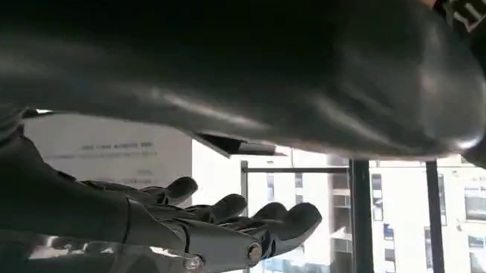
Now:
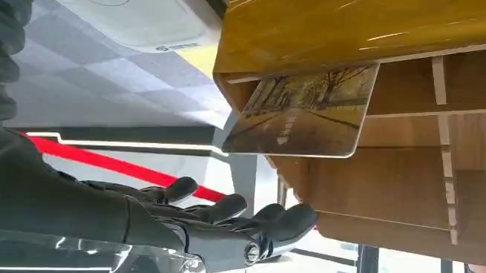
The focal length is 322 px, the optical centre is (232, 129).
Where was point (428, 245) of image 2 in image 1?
out of view
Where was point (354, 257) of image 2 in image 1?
[345, 166]
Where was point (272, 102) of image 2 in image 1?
out of view
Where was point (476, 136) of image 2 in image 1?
out of view
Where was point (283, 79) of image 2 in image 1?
out of view
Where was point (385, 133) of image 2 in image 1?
out of view
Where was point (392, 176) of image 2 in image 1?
out of view
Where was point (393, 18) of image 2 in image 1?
out of view
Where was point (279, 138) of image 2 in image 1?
out of view
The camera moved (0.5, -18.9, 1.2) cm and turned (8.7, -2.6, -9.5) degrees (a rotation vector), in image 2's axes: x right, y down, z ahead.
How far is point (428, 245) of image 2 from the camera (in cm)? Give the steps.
In image 1: out of view, so can't triangulate
Depth by eye ≈ 21.6 cm
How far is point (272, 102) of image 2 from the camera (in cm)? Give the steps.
In image 1: out of view, so can't triangulate
Depth by eye ≈ 13.8 cm
